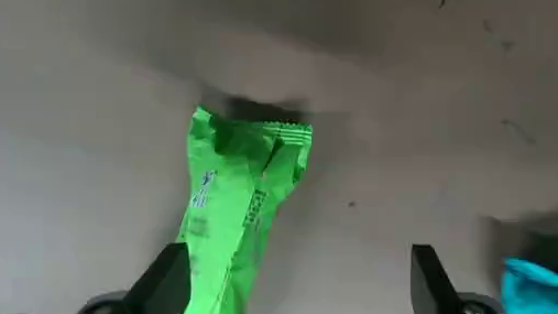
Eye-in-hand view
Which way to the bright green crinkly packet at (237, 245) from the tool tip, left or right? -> Left.
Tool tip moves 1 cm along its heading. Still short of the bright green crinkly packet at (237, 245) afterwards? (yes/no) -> Yes.
